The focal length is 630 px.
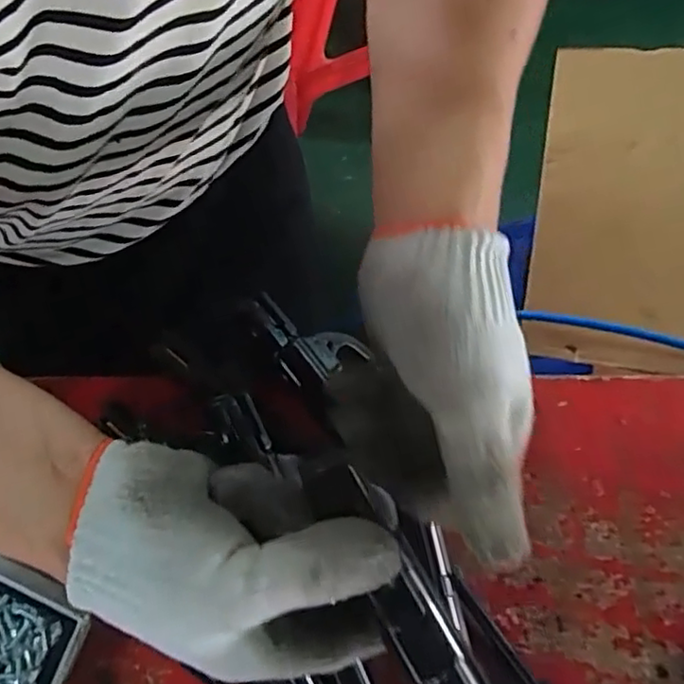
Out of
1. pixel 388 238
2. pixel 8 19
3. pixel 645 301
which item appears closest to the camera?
pixel 8 19

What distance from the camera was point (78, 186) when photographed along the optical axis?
0.326m

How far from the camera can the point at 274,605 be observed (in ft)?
0.805

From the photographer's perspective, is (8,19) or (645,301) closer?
(8,19)

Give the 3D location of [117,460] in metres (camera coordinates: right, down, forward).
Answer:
(-0.102, 0.052, 0.271)

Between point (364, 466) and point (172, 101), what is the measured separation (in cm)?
21.0

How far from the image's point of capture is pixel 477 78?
0.989 feet

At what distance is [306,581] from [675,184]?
589mm

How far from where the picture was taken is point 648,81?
2.235 feet

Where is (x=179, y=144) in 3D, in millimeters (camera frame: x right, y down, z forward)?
(-98, -118, 351)

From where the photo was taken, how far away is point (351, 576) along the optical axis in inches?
10.01

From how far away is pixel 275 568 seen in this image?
0.247 meters

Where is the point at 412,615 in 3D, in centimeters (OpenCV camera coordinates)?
(2.5, 11.0, 27.4)

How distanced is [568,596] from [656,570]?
0.215 feet

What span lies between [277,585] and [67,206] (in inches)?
9.55

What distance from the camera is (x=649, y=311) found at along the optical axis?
65.7 centimetres

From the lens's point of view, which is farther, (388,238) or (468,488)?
(388,238)

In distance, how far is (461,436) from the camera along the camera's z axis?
0.262 m

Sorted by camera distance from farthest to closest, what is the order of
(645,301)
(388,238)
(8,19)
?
(645,301) > (388,238) > (8,19)

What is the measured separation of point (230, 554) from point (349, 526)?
1.90 inches

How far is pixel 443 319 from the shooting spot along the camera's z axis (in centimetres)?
26.4

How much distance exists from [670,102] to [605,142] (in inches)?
2.57
